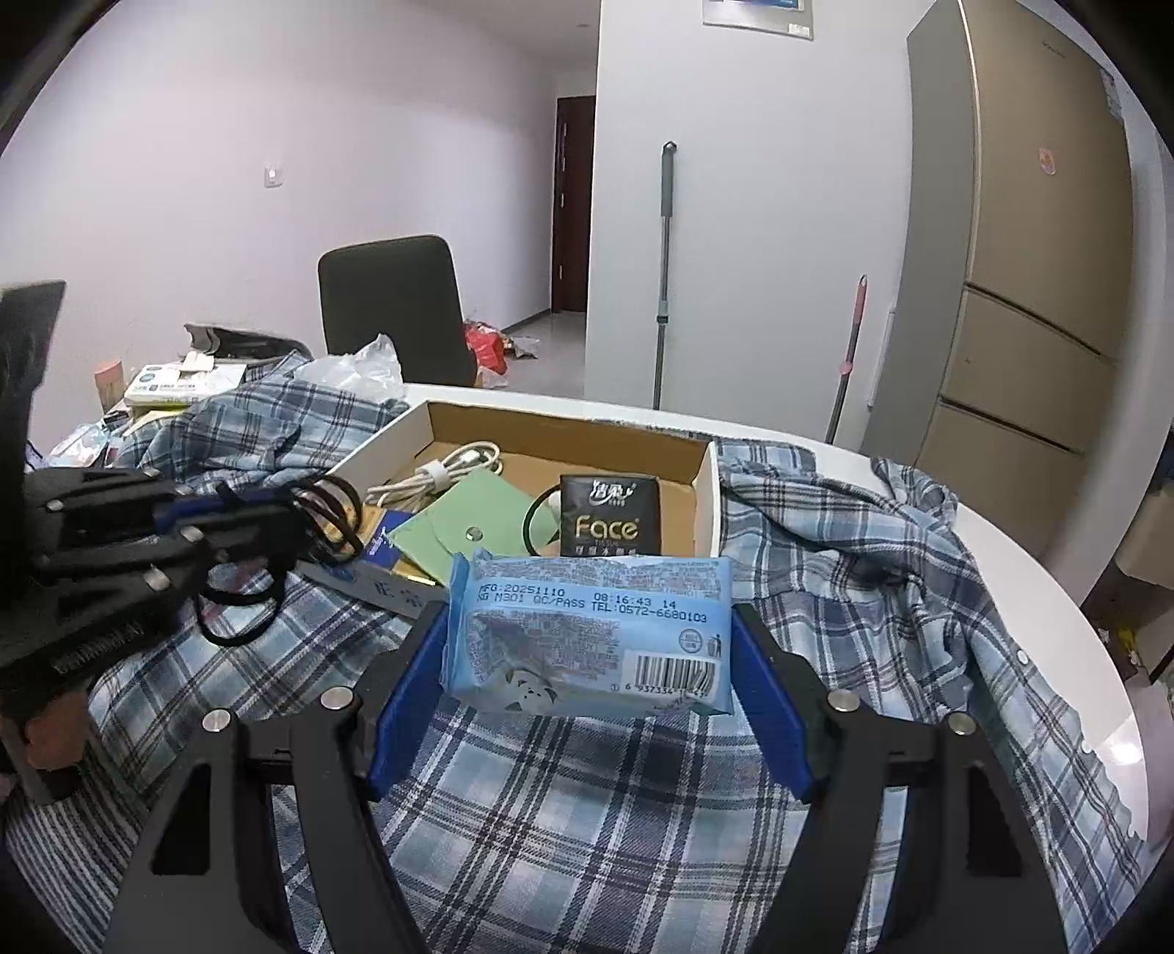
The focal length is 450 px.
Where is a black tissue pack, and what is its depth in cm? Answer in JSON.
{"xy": [608, 525], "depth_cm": 21.0}
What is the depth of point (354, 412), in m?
0.37
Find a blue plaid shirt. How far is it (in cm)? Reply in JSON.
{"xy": [843, 557], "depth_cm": 26.2}
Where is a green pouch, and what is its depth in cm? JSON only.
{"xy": [469, 529], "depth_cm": 25.9}
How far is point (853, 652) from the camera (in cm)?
21.1
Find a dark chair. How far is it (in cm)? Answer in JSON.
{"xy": [392, 309], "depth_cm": 97.9}
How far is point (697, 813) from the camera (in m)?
0.15
